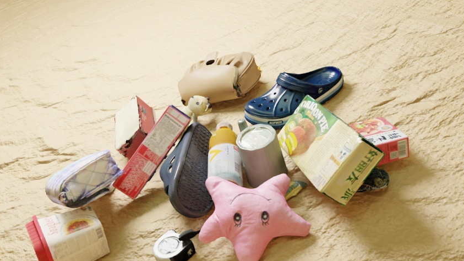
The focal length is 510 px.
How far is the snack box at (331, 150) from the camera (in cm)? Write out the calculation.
Endpoints: (285, 123), (364, 182)
True span ≈ 17.9 cm
Span in the image = √((364 - 285)² + (182 - 123)²) = 99 px
Depth = focal length · true span / span in the image = 510 · 17.9 / 99 = 92.2 cm
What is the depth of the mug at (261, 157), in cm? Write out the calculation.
Endpoints: (240, 119), (261, 184)
True span ≈ 13.6 cm
Span in the image = √((261 - 240)² + (184 - 119)²) = 68 px
Depth = focal length · true span / span in the image = 510 · 13.6 / 68 = 102.0 cm
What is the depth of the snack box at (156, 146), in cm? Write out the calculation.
Endpoints: (180, 110), (122, 192)
True span ≈ 21.1 cm
Span in the image = √((180 - 122)² + (192 - 110)²) = 100 px
Depth = focal length · true span / span in the image = 510 · 21.1 / 100 = 107.6 cm
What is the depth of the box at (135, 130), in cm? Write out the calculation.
Endpoints: (147, 104), (115, 148)
True span ≈ 12.8 cm
Span in the image = √((147 - 115)² + (148 - 104)²) = 54 px
Depth = focal length · true span / span in the image = 510 · 12.8 / 54 = 120.9 cm
